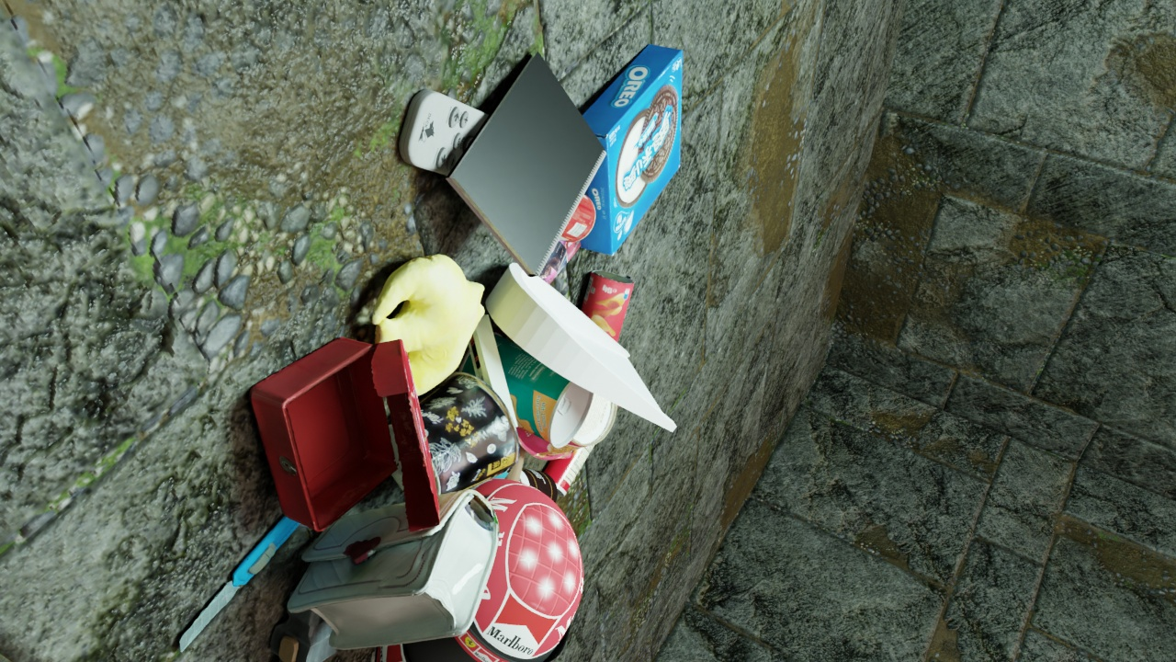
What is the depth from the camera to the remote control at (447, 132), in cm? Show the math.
Edge pixels: (453, 98), (422, 169)
True size across the view: about 7.9 cm
Size in the image = sqrt((453 - 422)^2 + (169 - 98)^2) = 77 px
Focal length: about 840 px
Depth = focal length * true size / size in the image = 840 * 7.9 / 77 = 86.2 cm
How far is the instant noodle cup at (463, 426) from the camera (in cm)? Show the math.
Edge pixels: (455, 372), (481, 482)
True size across the view: about 13.0 cm
Size in the image = sqrt((481 - 455)^2 + (482 - 372)^2) = 113 px
Depth = focal length * true size / size in the image = 840 * 13.0 / 113 = 96.6 cm
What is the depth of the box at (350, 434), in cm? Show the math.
Edge pixels: (336, 338), (336, 521)
True size across the view: about 17.6 cm
Size in the image = 521 - 338 = 183 px
Depth = focal length * true size / size in the image = 840 * 17.6 / 183 = 80.8 cm
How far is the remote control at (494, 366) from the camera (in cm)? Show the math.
Edge pixels: (484, 314), (516, 427)
True size across the view: about 13.9 cm
Size in the image = sqrt((516 - 484)^2 + (427 - 314)^2) = 117 px
Depth = focal length * true size / size in the image = 840 * 13.9 / 117 = 99.8 cm
